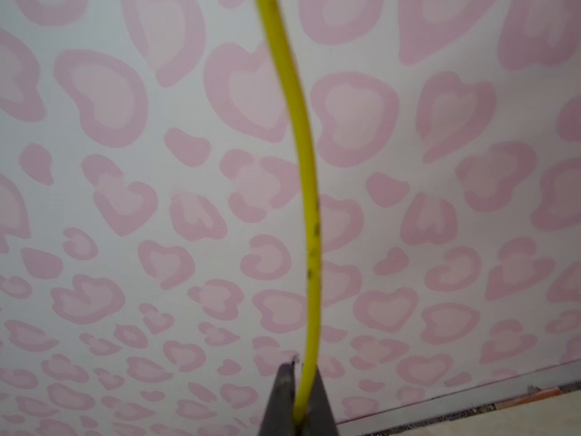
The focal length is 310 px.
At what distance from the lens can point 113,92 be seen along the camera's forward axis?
23.8 cm

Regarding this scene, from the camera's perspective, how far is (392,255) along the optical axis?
31.1cm

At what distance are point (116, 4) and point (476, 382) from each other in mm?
557

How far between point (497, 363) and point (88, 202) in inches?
20.19

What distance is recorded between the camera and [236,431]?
531 millimetres

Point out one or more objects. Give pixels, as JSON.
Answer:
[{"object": "cable", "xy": [304, 167]}]

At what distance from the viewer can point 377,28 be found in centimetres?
20.2

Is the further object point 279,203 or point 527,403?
point 527,403

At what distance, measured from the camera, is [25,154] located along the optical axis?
0.272 meters

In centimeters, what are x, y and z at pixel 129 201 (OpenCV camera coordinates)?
(-15.2, -1.5, 29.2)

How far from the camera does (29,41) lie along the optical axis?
222mm

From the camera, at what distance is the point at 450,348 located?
39.0cm

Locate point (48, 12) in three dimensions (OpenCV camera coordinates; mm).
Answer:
(-168, -134, 210)

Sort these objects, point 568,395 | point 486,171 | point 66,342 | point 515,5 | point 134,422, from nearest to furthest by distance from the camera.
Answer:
point 515,5 → point 486,171 → point 568,395 → point 66,342 → point 134,422

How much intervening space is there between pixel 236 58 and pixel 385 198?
0.538 ft

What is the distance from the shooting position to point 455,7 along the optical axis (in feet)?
0.633

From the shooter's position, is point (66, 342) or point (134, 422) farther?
point (134, 422)

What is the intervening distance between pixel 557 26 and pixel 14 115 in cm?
40.9
